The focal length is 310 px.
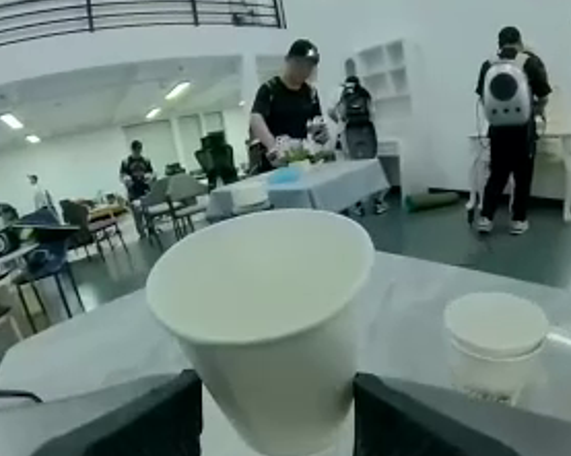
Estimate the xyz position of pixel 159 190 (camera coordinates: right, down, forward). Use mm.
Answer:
(-1322, -390, 3117)

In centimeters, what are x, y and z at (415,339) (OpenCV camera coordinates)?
(14.6, 12.5, 32.6)

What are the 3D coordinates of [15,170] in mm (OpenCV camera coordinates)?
(-5204, -1112, 4805)

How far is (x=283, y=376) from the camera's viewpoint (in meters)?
0.070

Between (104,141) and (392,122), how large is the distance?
5496mm

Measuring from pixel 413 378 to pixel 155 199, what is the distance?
326.0cm

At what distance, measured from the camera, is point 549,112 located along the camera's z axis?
2.353 m

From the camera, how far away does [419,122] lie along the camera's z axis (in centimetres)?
327.7

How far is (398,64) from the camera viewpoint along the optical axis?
3227 millimetres

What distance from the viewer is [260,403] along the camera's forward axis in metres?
0.077

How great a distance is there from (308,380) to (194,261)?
0.167 feet

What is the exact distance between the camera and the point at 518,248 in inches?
77.21

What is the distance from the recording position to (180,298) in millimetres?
82

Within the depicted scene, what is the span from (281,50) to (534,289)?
532.8 cm

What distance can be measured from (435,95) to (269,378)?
3812mm

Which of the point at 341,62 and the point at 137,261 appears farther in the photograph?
the point at 341,62

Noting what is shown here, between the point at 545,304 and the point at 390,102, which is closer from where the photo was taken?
the point at 545,304

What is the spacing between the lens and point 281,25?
15.485ft

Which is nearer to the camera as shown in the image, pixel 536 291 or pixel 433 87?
pixel 536 291

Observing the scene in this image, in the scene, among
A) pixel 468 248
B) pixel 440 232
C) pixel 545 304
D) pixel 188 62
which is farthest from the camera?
pixel 188 62

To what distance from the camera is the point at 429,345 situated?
0.310m

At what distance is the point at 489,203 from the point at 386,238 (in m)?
0.907

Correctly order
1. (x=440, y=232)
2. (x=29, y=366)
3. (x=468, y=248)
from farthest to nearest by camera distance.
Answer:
1. (x=440, y=232)
2. (x=468, y=248)
3. (x=29, y=366)
